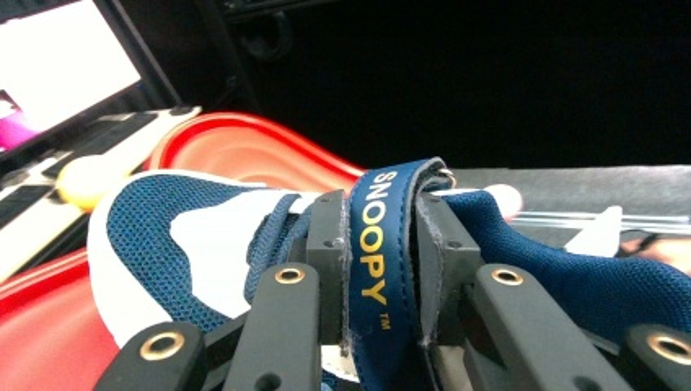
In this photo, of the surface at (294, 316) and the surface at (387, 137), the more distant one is the surface at (387, 137).
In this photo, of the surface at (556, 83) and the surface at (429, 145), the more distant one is the surface at (429, 145).
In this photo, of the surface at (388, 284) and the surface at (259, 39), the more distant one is the surface at (259, 39).
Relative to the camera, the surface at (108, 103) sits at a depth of 4.6 ft.
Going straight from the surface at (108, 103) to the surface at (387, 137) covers 3.8 ft.
